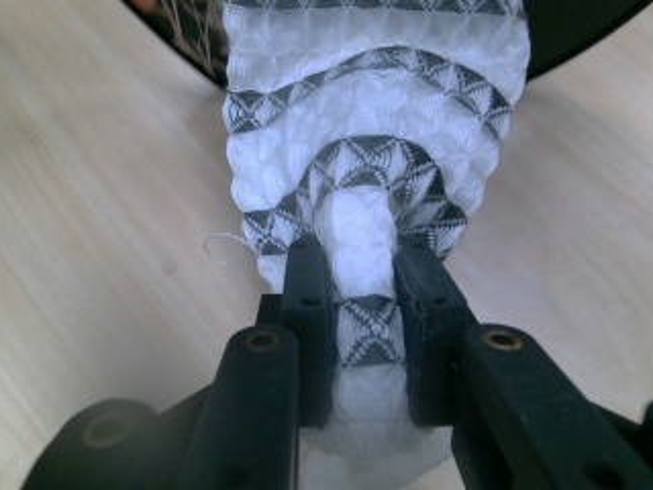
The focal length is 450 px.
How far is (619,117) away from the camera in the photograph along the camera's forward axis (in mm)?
174

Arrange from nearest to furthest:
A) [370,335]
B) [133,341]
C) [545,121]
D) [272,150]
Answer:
[370,335], [272,150], [133,341], [545,121]

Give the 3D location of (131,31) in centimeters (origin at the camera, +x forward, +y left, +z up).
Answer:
(18.7, 8.3, 9.1)

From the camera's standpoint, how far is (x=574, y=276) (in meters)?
0.155

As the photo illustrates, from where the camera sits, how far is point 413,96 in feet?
0.305

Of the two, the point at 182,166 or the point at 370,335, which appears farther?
the point at 182,166

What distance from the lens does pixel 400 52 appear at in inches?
3.78

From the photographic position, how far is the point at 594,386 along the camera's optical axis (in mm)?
144

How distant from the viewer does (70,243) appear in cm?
15.9

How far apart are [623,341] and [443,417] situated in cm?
10.4

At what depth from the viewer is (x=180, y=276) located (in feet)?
0.510

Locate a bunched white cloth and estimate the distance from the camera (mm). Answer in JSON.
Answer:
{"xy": [374, 113], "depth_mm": 92}

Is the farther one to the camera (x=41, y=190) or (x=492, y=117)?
(x=41, y=190)

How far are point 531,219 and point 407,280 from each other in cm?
10.0

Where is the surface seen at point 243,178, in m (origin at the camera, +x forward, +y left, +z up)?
(0.102, 0.019, 0.015)

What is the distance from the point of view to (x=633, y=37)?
18.4 centimetres

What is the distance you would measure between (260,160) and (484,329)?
0.198ft

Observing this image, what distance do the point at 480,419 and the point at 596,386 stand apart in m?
0.101
